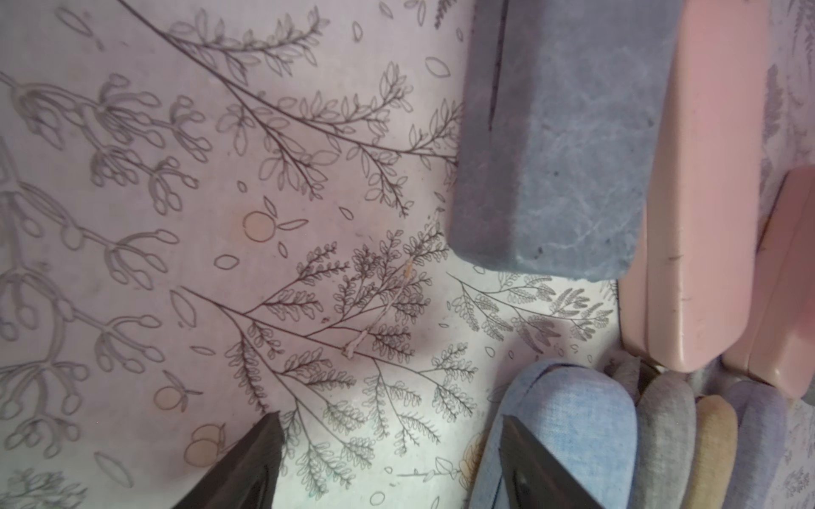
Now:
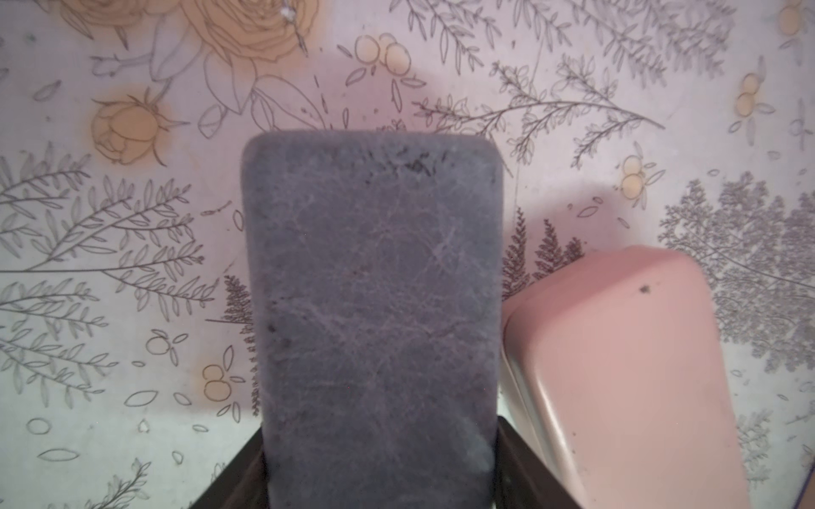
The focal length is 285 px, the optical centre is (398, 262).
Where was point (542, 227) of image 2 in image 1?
out of view
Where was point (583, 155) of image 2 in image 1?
out of view
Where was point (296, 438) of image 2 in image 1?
moved
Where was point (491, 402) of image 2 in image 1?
moved
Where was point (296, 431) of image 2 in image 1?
moved
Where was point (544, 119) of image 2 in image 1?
out of view
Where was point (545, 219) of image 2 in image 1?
out of view
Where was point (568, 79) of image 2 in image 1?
out of view
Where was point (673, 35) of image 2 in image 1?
out of view
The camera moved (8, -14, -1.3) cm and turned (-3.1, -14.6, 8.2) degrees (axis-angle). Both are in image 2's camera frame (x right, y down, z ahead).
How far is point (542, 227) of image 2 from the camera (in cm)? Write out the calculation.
Match in image 1: out of view, so can't triangulate
Estimated depth ~ 11.3 cm
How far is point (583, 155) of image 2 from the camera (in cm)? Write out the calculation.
Match in image 1: out of view, so can't triangulate
Estimated depth ~ 11.2 cm
